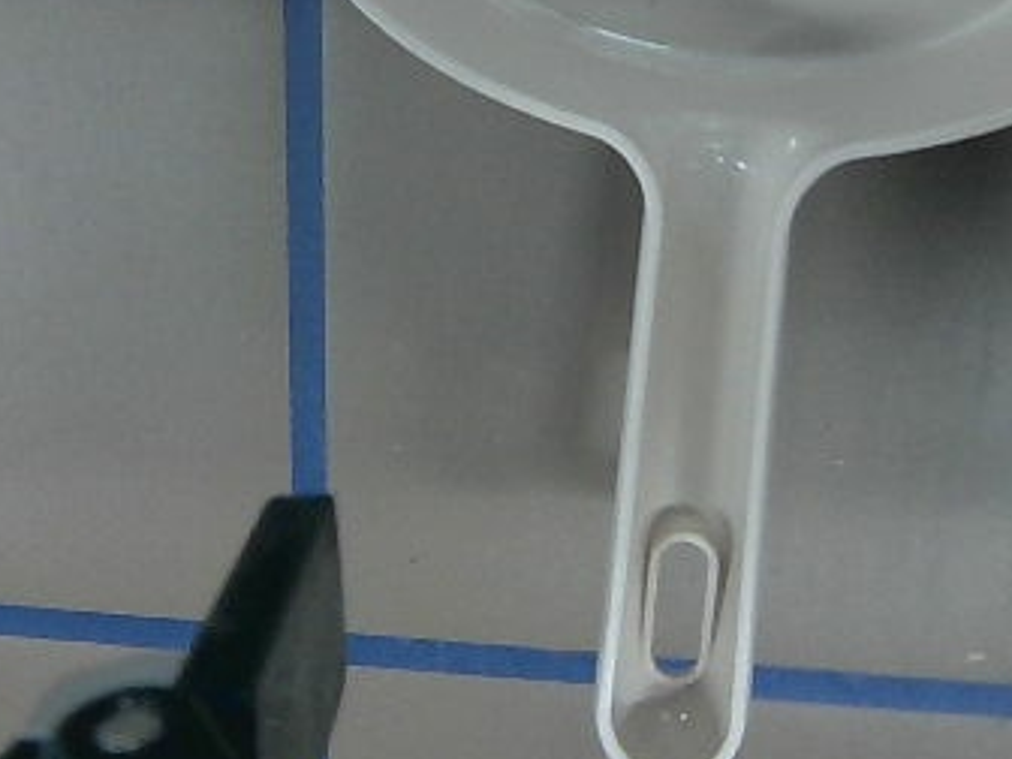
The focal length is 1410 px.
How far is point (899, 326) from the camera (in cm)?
35.3
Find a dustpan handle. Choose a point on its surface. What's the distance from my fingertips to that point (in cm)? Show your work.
Where the fingertips would meet: pixel (704, 540), depth ≈ 15.9 cm
Dustpan handle: pixel (694, 456), depth ≈ 28.0 cm
Ahead = object depth - fingertip depth = 28.0 - 15.9 = 12.1 cm
Right of the fingertips ≈ 0.7 cm
Down from the fingertips ≈ 1.3 cm
Straight-line distance = √(ahead² + right² + down²) = √(12.1² + 0.7² + 1.3²) = 12.2 cm
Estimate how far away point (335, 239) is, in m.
0.361
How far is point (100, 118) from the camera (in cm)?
36.1
